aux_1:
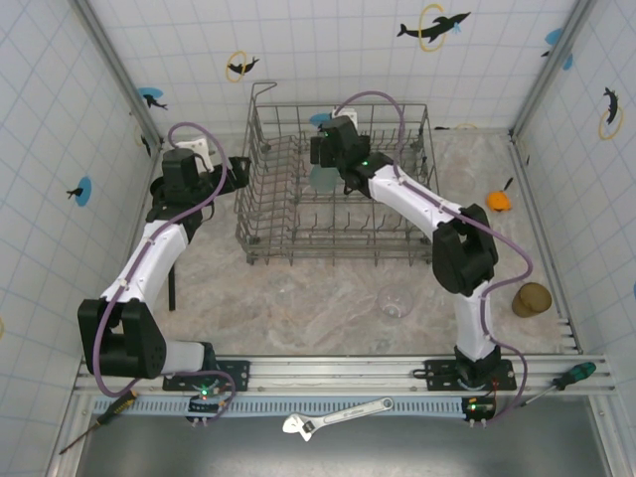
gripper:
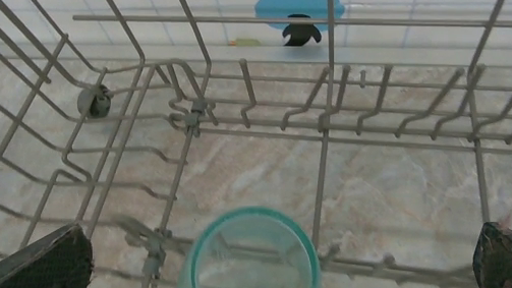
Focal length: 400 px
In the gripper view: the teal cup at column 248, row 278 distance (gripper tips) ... 21.8 cm
